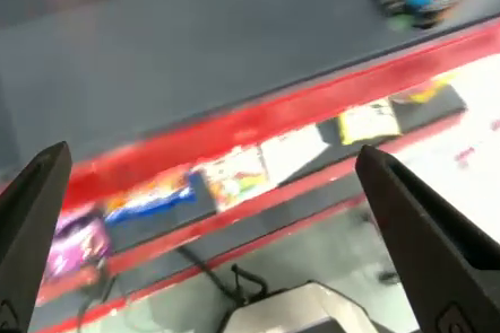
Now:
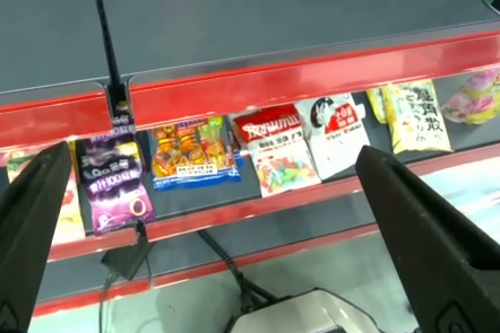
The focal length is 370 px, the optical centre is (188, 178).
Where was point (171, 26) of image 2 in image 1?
[68, 100]
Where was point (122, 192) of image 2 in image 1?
[76, 230]
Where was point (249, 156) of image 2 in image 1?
[200, 171]
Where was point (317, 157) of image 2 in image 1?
[267, 162]
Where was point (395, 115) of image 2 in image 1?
hidden
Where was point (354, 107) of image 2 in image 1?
hidden
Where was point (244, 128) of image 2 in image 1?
hidden
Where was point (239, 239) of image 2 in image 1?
[209, 242]
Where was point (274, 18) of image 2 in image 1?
[180, 73]
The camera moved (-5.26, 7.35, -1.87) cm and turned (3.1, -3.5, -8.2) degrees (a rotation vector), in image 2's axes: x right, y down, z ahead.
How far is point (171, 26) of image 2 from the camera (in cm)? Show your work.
In image 1: (68, 100)
Lens distortion: small
Corrected for the turn = (68, 100) rotated by (-3.1, 3.5, 8.2) degrees = (104, 108)
Shift in y = 108 − 26 = 82 px
Pixels from centre = 108 − 178 = -70 px
Depth = (focal length × move down − pixels from centre × move ahead) ÷ shift = (370 × 7.35 − (-70) × (-1.87)) ÷ 82 = (2719.5 − 130.9) ÷ 82 = 2588.6 ÷ 82 = 31.6 cm
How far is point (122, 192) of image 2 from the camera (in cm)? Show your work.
In image 1: (76, 230)
Lens distortion: small
Corrected for the turn = (76, 230) rotated by (-3.1, 3.5, 8.2) degrees = (92, 235)
Shift in y = 235 − 192 = 43 px
Pixels from centre = 235 − 178 = 57 px
Depth = (focal length × move down − pixels from centre × move ahead) ÷ shift = (370 × 7.35 − 57 × (-1.87)) ÷ 43 = (2719.5 − (-106.59)) ÷ 43 = 2826.09 ÷ 43 = 65.7 cm
